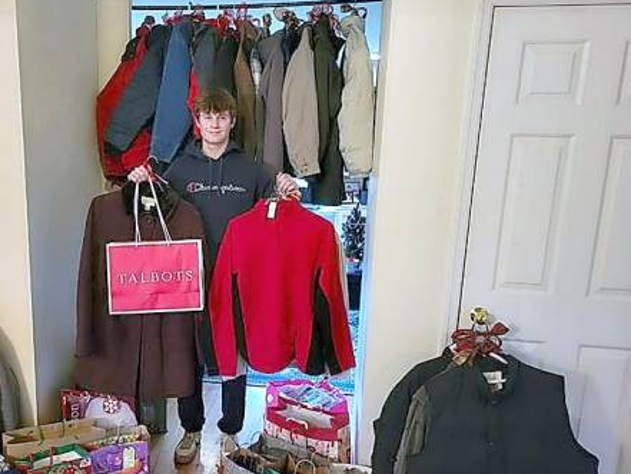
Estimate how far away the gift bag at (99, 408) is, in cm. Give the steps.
Endpoints: (59, 403), (136, 415)
True size ≈ 30.6 cm
Apparent size = √((136 − 59)² + (415 − 403)²) = 78 px
Focal length ≈ 570 px
Distance from the camera = focal length × true size / apparent size = 570 × 30.6 / 78 = 223.6 cm
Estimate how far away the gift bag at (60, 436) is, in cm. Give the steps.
Endpoints: (3, 450), (103, 428)
True size ≈ 37.5 cm
Apparent size = √((103 − 3)² + (450 − 428)²) = 102 px
Distance from the camera = focal length × true size / apparent size = 570 × 37.5 / 102 = 209.6 cm
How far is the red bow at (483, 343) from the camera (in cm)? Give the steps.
Endpoints: (451, 338), (509, 330)
True size ≈ 18.8 cm
Apparent size = √((509 − 451)² + (338 − 330)²) = 59 px
Distance from the camera = focal length × true size / apparent size = 570 × 18.8 / 59 = 181.6 cm
